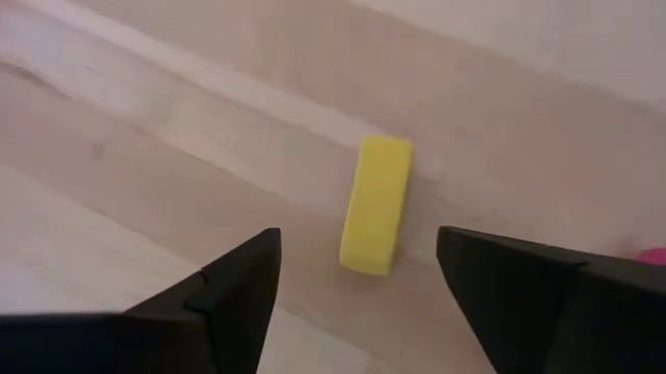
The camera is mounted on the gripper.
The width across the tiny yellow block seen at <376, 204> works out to two centimetres.
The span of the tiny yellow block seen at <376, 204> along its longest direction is six centimetres.
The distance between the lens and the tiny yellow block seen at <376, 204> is fourteen centimetres.
